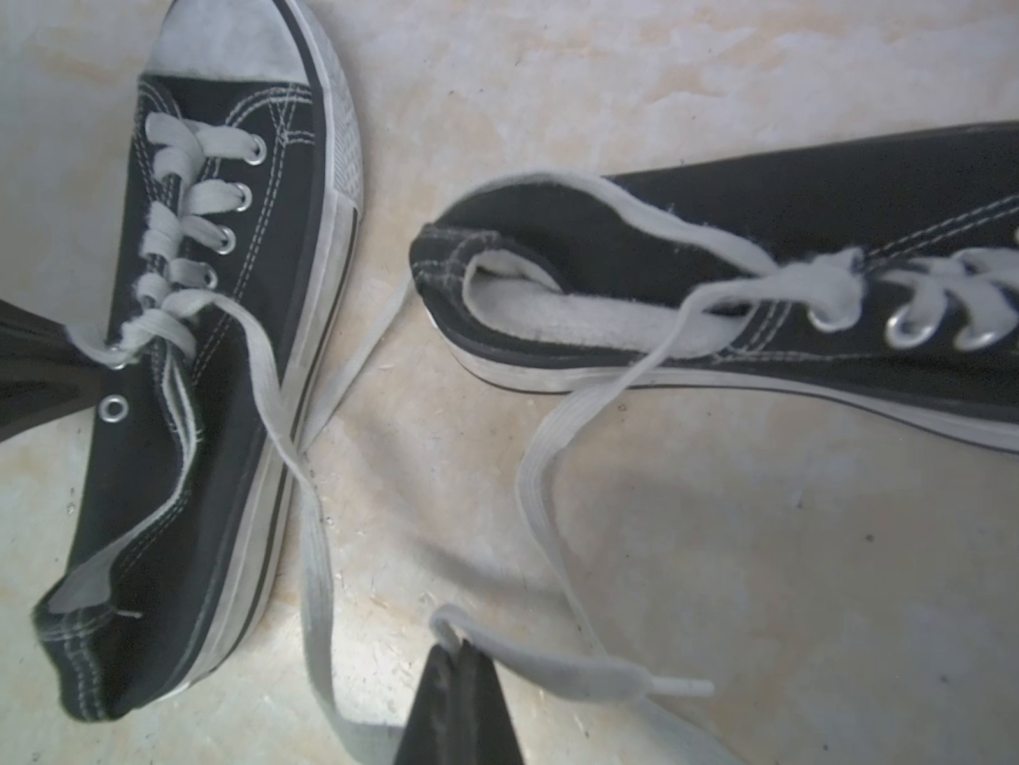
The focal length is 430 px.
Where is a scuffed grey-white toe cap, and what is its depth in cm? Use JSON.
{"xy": [223, 38], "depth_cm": 15.4}
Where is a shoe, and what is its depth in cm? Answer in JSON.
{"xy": [244, 157], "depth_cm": 15.2}
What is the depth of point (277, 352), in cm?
14.4
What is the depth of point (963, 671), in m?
0.12
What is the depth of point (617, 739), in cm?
13.4
